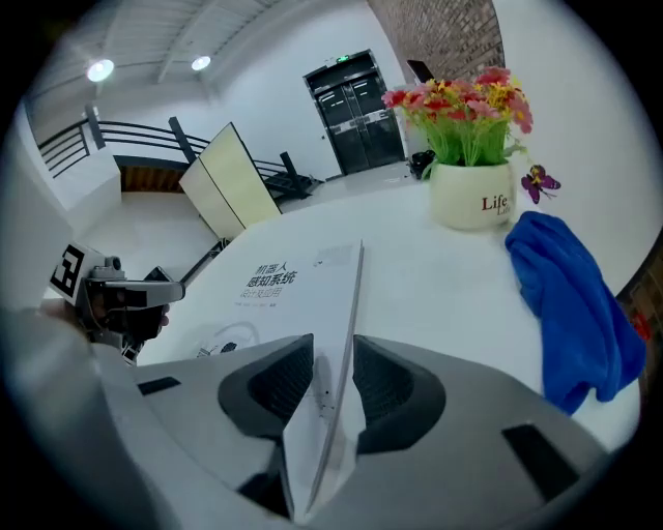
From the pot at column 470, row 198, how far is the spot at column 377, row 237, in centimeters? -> 12.9 centimeters.
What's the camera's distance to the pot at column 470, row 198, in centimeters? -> 13.9 centimeters.
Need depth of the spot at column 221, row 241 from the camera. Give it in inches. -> 103.1 inches.
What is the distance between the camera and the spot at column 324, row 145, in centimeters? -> 405.0 centimeters.
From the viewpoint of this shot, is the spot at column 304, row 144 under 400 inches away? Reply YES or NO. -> YES.
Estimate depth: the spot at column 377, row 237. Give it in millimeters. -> 213 millimeters.
